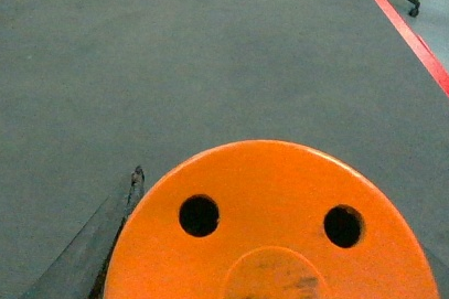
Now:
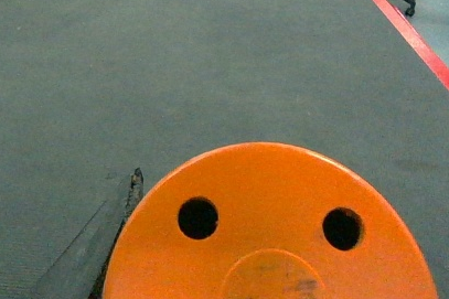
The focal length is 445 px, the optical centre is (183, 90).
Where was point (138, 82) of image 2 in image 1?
[159, 126]
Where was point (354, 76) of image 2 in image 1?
[382, 121]
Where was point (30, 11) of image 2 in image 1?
[40, 35]
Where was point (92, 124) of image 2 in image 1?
[114, 180]
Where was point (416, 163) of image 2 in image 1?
out of view
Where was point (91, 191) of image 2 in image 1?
hidden
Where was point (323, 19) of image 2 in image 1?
[345, 48]
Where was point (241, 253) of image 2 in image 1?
moved
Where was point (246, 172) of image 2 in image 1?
moved
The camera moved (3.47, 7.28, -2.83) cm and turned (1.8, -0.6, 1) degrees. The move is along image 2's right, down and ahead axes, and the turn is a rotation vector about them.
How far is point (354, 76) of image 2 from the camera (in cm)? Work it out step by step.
In image 1: (382, 121)
Lens distortion: small
Without the rotation = (382, 121) rotated by (-1.8, 0.6, -1) degrees = (389, 132)
Disparity in y = 132 - 76 = 56 px
Pixels from centre = 132 - 90 = 42 px
Depth = (focal length · move down - pixels from centre · move ahead) / disparity = (445 · 7.28 - 42 · (-2.83)) / 56 = (3239.6 - (-118.86)) / 56 = 3358.46 / 56 = 60.0 cm
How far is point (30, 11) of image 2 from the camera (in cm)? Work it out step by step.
In image 1: (40, 35)
Lens distortion: small
Without the rotation = (40, 35) rotated by (-1.8, 0.6, -1) degrees = (45, 52)
Disparity in y = 52 - 11 = 41 px
Pixels from centre = 52 - 90 = -38 px
Depth = (focal length · move down - pixels from centre · move ahead) / disparity = (445 · 7.28 - (-38) · (-2.83)) / 41 = (3239.6 - 107.54) / 41 = 3132.06 / 41 = 76.4 cm
